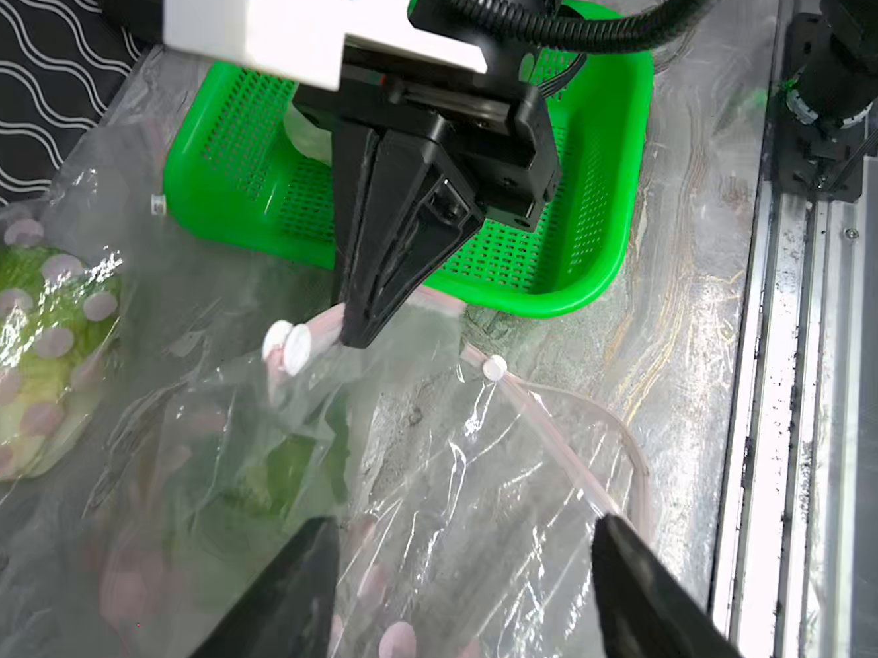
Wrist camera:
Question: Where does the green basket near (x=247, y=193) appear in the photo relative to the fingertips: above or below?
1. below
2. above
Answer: 2

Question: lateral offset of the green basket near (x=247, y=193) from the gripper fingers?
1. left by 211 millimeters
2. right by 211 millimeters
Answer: 1

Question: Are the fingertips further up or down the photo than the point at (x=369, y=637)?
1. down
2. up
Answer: 2

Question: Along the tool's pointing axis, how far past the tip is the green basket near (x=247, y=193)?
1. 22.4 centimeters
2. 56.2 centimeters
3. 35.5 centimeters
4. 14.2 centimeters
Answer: 3

